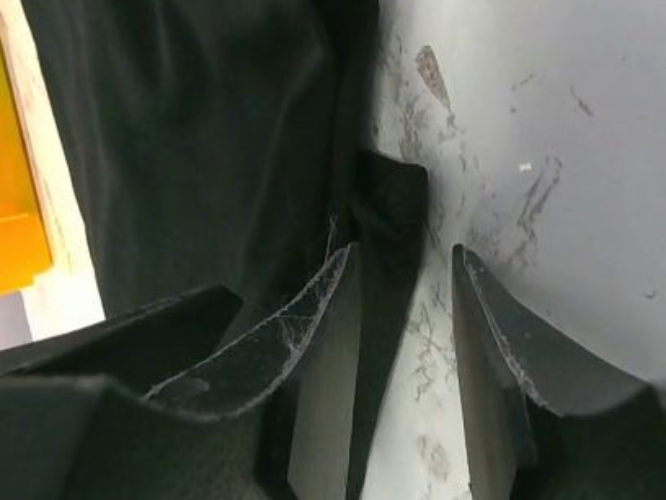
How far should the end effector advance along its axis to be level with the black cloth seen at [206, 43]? Still 2.8 in.
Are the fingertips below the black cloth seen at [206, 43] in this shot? Yes.
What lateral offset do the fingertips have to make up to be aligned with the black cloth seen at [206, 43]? Close to 2.3 in left.
